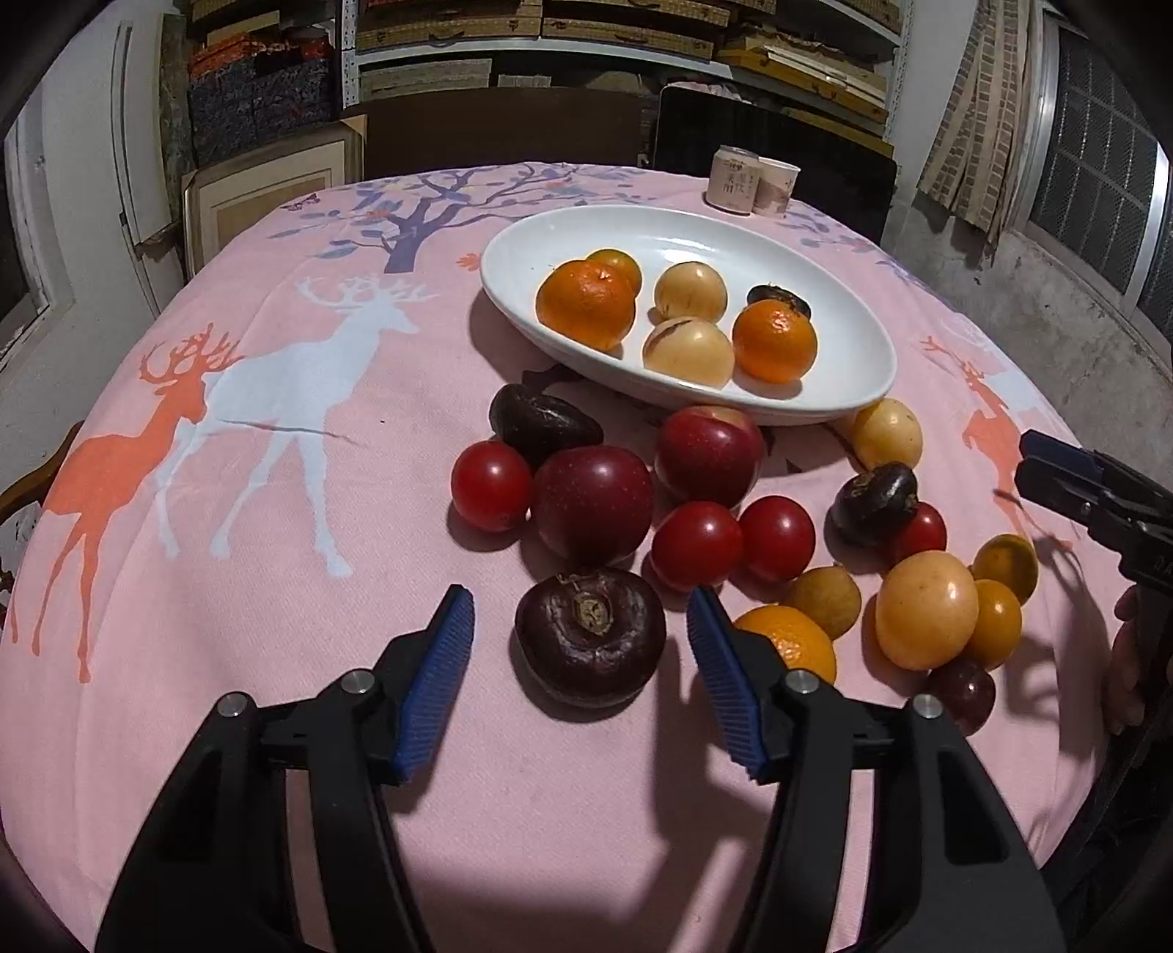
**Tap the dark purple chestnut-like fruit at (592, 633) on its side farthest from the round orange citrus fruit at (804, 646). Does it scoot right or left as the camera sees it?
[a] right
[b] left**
a

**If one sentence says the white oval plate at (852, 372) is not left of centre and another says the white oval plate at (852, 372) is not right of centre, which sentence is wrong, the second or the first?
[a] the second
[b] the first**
a

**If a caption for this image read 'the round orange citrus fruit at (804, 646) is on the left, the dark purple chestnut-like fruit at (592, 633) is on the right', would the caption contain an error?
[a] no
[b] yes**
b

